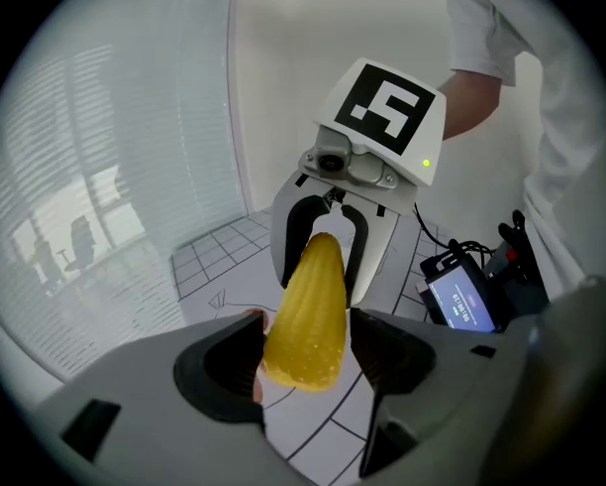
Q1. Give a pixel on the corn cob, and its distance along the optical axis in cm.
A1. column 307, row 314, 8.3cm

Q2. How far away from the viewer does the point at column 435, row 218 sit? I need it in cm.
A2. Approx. 38.6cm

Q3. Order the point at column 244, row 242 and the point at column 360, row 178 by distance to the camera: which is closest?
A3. The point at column 360, row 178

